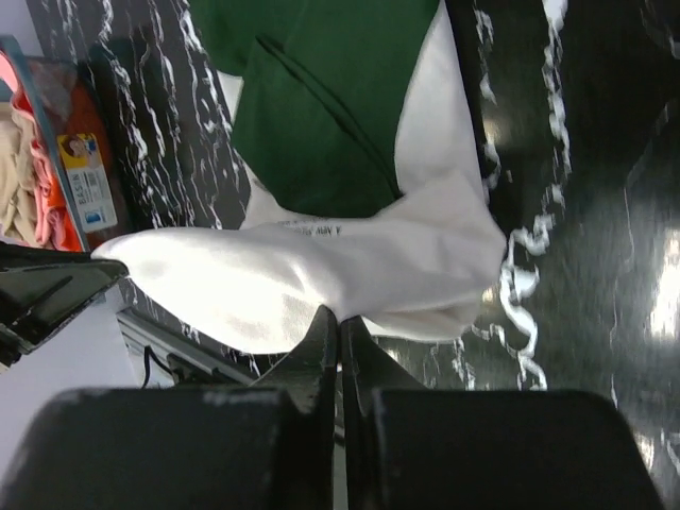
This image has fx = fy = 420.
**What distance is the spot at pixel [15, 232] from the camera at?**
24.1 inches

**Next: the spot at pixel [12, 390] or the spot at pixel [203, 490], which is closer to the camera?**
the spot at pixel [203, 490]

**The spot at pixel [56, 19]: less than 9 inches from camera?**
no

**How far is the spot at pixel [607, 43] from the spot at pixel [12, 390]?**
37.4 inches

